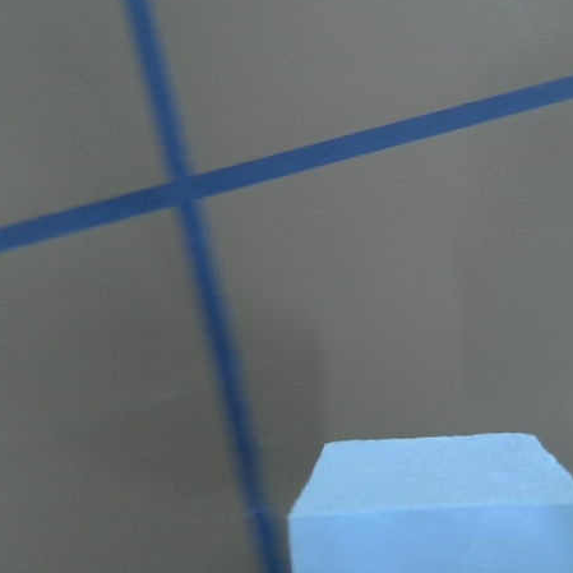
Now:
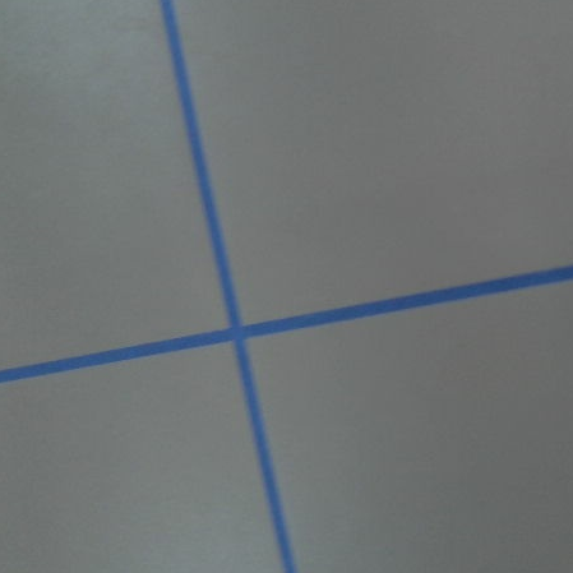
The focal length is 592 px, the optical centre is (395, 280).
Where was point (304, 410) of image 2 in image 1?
out of view
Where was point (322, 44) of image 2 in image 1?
out of view
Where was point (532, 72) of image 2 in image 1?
out of view
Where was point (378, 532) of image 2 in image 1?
out of view
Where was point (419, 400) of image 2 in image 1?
out of view
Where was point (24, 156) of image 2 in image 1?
out of view
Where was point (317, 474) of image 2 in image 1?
out of view
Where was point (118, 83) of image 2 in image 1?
out of view
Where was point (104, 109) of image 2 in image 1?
out of view
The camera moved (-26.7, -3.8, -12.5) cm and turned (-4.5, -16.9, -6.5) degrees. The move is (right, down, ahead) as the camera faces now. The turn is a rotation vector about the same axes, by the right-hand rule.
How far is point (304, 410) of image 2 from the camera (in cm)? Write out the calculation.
Match in image 1: out of view, so can't triangulate
Depth by eye ~ 45.4 cm
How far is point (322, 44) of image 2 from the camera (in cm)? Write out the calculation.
Match in image 1: out of view, so can't triangulate
Depth by eye ~ 43.5 cm
